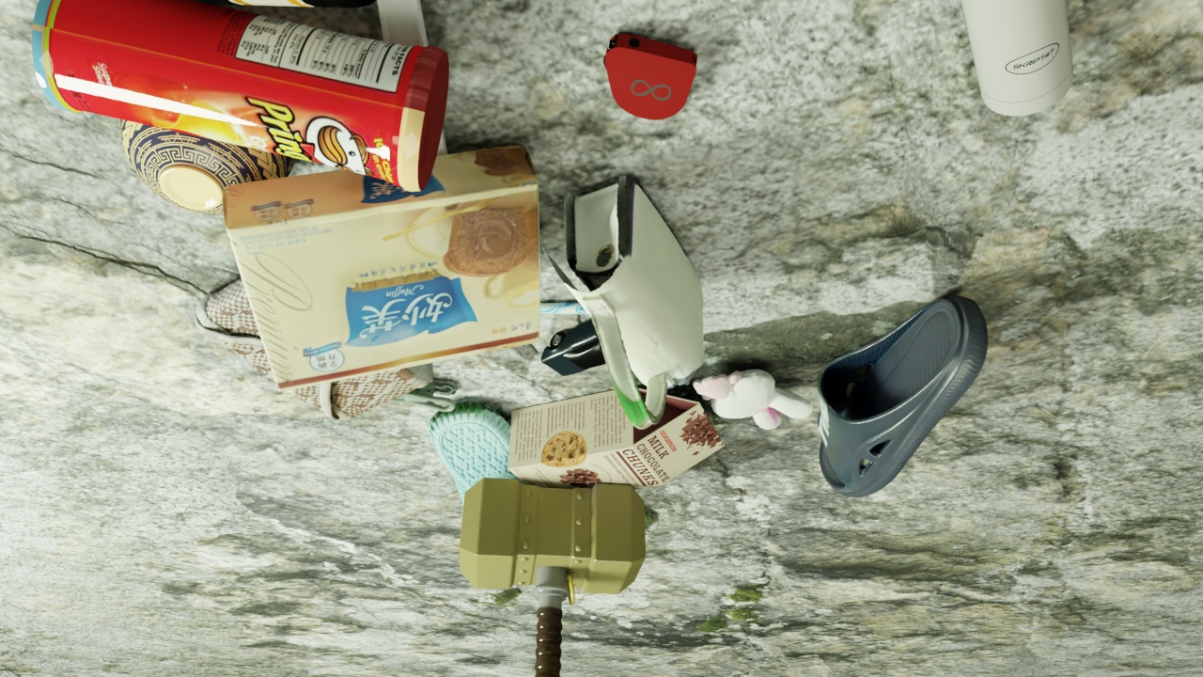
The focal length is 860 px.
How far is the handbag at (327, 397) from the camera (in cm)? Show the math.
Endpoints: (198, 305), (403, 396)
Real size ≈ 20.1 cm
Size in pixels = √((403 − 198)² + (396 − 305)²) = 224 px
Depth = focal length × real size / size in pixels = 860 × 20.1 / 224 = 77.2 cm
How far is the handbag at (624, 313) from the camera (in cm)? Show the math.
Endpoints: (584, 188), (680, 383)
Real size ≈ 16.4 cm
Size in pixels = √((680 − 584)² + (383 − 188)²) = 217 px
Depth = focal length × real size / size in pixels = 860 × 16.4 / 217 = 65.0 cm
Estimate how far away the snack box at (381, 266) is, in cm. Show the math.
Endpoints: (243, 289), (537, 242)
Real size ≈ 21.8 cm
Size in pixels = √((537 − 243)² + (289 − 242)²) = 298 px
Depth = focal length × real size / size in pixels = 860 × 21.8 / 298 = 62.9 cm
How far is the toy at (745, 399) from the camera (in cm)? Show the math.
Endpoints: (694, 381), (810, 414)
Real size ≈ 12.0 cm
Size in pixels = √((810 − 694)² + (414 − 381)²) = 121 px
Depth = focal length × real size / size in pixels = 860 × 12.0 / 121 = 85.3 cm
